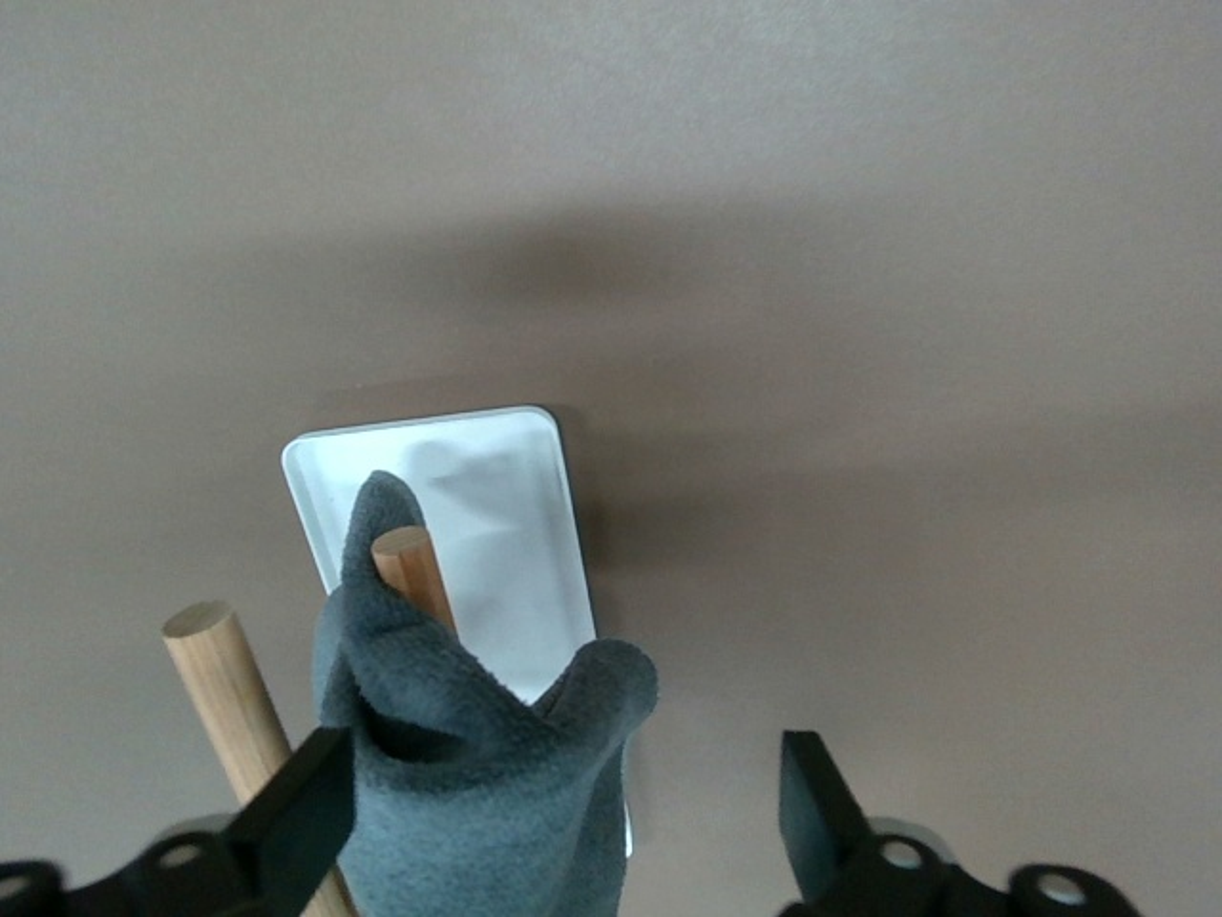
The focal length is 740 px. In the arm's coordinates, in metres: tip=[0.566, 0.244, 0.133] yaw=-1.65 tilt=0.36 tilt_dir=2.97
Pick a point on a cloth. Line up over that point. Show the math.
Cloth: at (489, 793)
Going straight down, the gripper lands at: (570, 746)
Error right in the image: about -0.015 m
Error up in the image: about 0.002 m
Image right, in the arm's axes = (cos(yaw), sin(yaw)) = (cos(-1.65), sin(-1.65)) = (-0.079, -0.997)
Image up, in the arm's axes = (-sin(yaw), cos(yaw)) = (0.997, -0.079)
Move = error right * image right + error up * image up = -0.015 * (-0.079, -0.997) + 0.002 * (0.997, -0.079) = (0.003, 0.015) m
Target = tip + move = (0.566, 0.244) + (0.003, 0.015) = (0.569, 0.259) m
Length of the move = sqrt(0.003^2 + 0.015^2) = 0.015 m
Lined up already (within 0.02 m)? 0.015 < 0.02, so yes
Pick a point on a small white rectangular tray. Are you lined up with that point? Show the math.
Small white rectangular tray: at (485, 472)
Going straight down, the gripper lands at: (570, 746)
Error right in the image: about -0.044 m
Error up in the image: about 0.003 m
Image right, in the arm's axes = (cos(yaw), sin(yaw)) = (cos(-1.65), sin(-1.65)) = (-0.079, -0.997)
Image up, in the arm's axes = (-sin(yaw), cos(yaw)) = (0.997, -0.079)
Move = error right * image right + error up * image up = -0.044 * (-0.079, -0.997) + 0.003 * (0.997, -0.079) = (0.006, 0.044) m
Target = tip + move = (0.566, 0.244) + (0.006, 0.044) = (0.572, 0.288) m
Length of the move = sqrt(0.006^2 + 0.044^2) = 0.044 m
Lined up (within 0.02 m)? 0.044 >= 0.02, so no
